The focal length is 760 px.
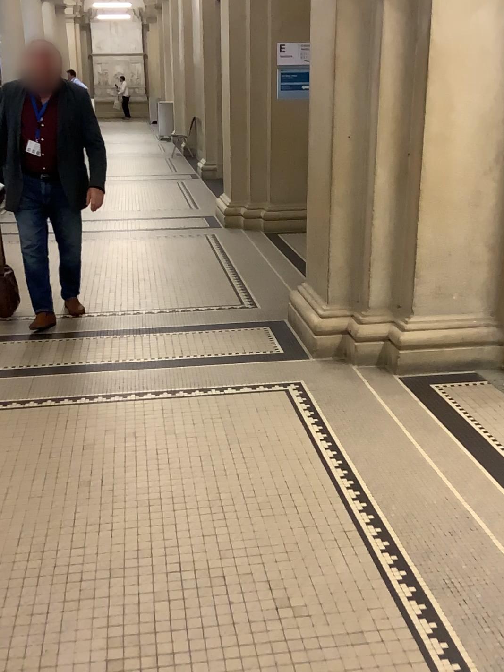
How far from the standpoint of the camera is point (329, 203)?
4.21m

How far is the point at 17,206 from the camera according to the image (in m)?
4.67

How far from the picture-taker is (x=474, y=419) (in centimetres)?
344

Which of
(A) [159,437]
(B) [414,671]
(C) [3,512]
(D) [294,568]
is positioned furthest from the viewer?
(A) [159,437]

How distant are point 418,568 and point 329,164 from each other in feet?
8.06

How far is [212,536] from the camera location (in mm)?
2550

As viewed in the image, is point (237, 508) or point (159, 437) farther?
point (159, 437)

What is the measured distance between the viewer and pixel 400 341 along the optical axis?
3.95 metres

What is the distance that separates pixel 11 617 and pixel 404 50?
305 cm

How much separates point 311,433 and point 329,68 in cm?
195

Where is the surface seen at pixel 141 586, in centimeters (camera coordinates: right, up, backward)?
(-33, -76, -230)

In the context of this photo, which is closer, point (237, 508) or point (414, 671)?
point (414, 671)

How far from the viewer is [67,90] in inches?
176

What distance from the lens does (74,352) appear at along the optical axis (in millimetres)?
4255

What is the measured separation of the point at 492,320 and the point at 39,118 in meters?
2.84

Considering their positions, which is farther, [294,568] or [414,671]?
[294,568]

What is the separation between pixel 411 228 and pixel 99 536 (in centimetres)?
228

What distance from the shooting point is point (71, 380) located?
3875mm

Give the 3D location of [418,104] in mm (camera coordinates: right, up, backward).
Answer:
(821, 1145, -3727)

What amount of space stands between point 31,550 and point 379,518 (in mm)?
1176

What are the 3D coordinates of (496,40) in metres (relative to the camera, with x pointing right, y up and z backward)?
(1.14, 1.38, -3.53)

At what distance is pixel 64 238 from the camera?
15.4ft

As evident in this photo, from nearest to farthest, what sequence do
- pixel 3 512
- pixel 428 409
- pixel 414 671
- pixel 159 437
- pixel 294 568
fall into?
pixel 414 671, pixel 294 568, pixel 3 512, pixel 159 437, pixel 428 409
